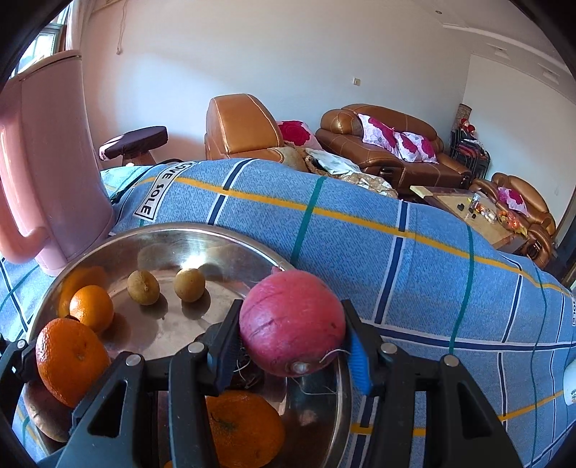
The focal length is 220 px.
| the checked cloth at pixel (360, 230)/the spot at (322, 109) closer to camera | The checked cloth at pixel (360, 230) |
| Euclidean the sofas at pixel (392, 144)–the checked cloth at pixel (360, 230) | 2.175 m |
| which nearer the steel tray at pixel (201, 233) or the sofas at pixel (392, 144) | The steel tray |
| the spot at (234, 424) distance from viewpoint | 0.072 m |
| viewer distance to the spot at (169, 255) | 0.164 m |
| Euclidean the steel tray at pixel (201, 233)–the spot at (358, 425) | 0.178 m |
